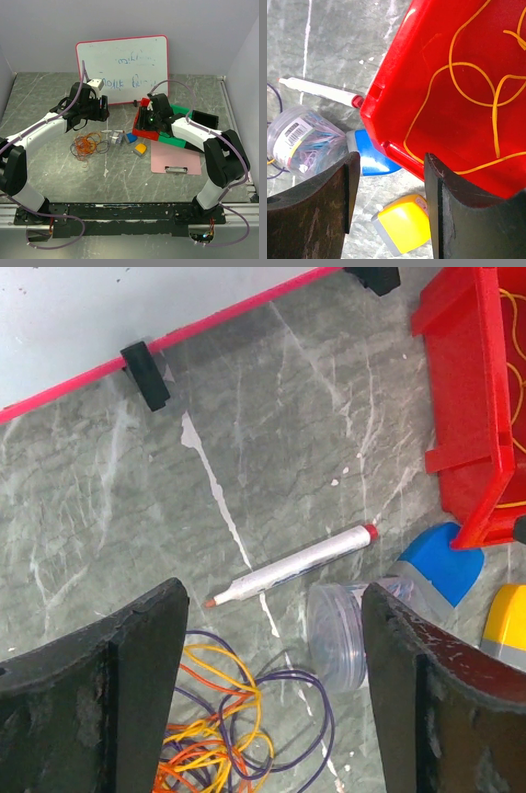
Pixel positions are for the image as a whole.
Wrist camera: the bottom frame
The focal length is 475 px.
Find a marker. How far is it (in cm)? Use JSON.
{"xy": [295, 566], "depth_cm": 28.0}
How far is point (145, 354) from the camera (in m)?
0.234
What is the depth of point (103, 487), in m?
0.266
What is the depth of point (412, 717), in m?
0.087
